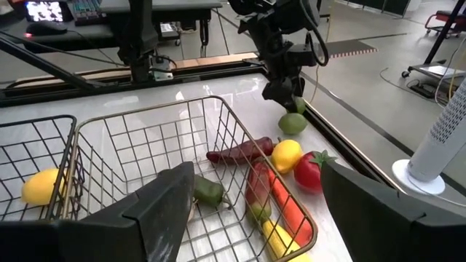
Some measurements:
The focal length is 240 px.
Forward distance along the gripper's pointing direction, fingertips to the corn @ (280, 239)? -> About 0.121 m, forward only.
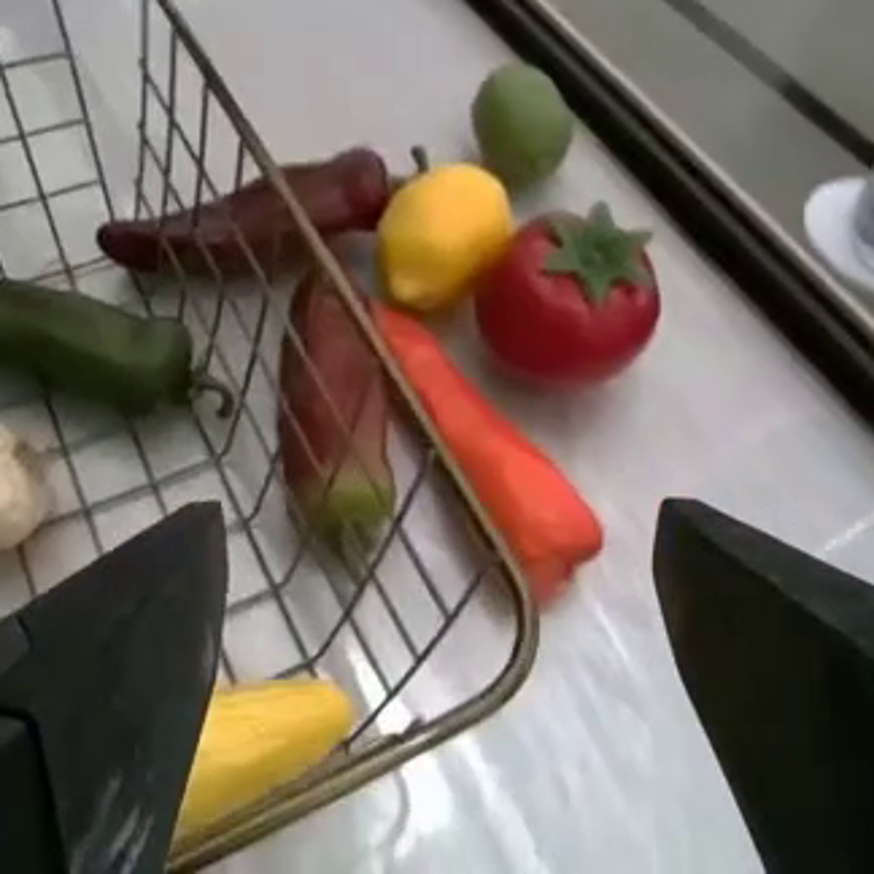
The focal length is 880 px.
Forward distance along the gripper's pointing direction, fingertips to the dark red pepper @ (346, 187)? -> About 0.282 m, forward only.
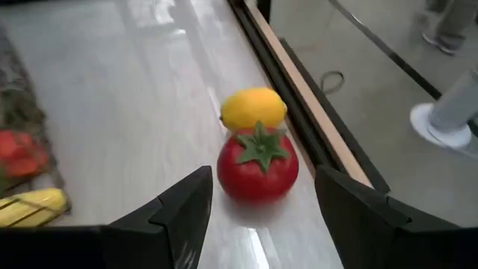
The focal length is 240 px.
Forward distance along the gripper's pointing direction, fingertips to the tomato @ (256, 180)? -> About 0.066 m, forward only.
